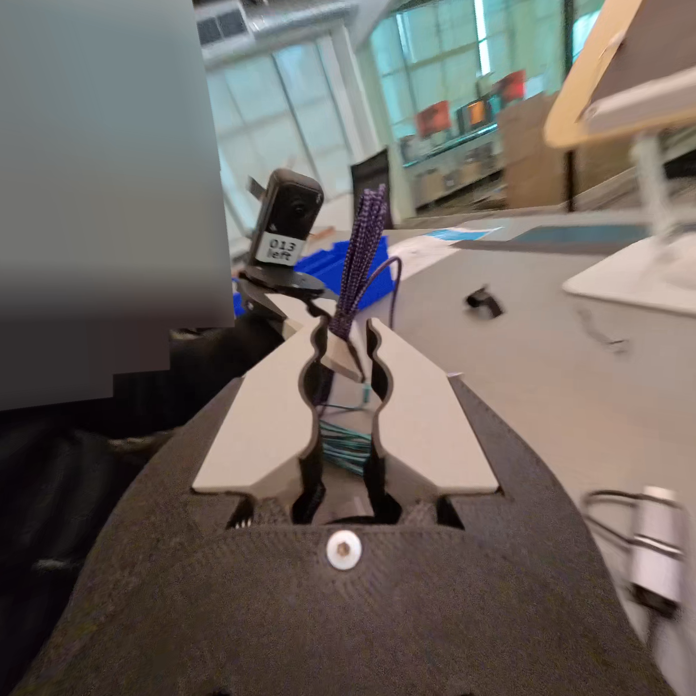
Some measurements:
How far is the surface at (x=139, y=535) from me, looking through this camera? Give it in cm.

5.4 cm

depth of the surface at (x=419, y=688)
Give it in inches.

1.4 in

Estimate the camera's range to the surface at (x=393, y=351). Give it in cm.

10.6 cm

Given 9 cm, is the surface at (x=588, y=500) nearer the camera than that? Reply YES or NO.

NO

